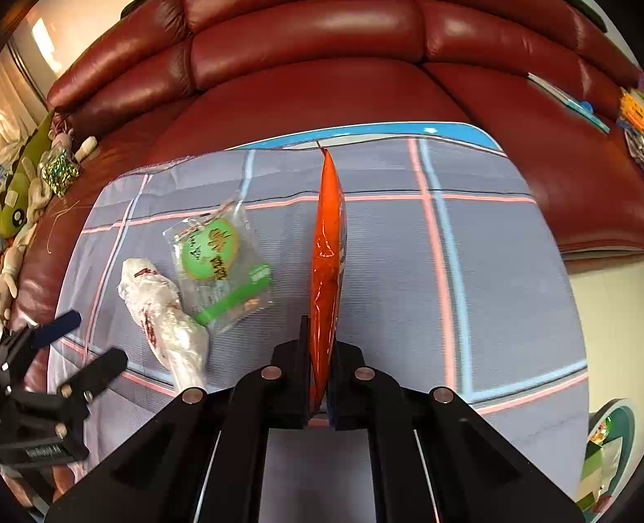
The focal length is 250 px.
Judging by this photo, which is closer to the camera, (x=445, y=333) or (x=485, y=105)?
(x=445, y=333)

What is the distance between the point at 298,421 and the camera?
0.221ft

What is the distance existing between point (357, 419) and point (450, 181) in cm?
20.1

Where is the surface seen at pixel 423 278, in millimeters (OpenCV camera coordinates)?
(68, 11, 160)

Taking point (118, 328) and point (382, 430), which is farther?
point (118, 328)

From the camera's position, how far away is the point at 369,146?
22.4 cm

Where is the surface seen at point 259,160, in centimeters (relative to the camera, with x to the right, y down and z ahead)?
(-6.2, -10.1, 23.5)

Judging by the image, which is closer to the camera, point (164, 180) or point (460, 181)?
point (460, 181)

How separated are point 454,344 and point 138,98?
104.7 centimetres

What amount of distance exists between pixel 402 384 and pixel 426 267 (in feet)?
0.258

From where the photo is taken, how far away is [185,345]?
5.26 inches

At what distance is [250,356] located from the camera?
153 millimetres

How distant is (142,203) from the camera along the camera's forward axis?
0.247 metres

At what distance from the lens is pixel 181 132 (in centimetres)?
43.5

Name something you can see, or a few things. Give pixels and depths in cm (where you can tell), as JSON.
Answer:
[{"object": "orange snack wrapper", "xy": [327, 251], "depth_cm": 9.6}, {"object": "crumpled white plastic bag", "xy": [163, 309], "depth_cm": 14.0}, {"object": "green round label", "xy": [221, 263], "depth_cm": 16.2}, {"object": "teal bin", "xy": [607, 445]}, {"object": "glittery bag", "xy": [60, 168]}, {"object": "checked cloth", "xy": [484, 263], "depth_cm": 15.6}]

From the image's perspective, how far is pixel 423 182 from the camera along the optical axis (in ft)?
0.646

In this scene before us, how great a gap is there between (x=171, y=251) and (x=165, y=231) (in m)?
0.031

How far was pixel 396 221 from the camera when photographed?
0.600 ft
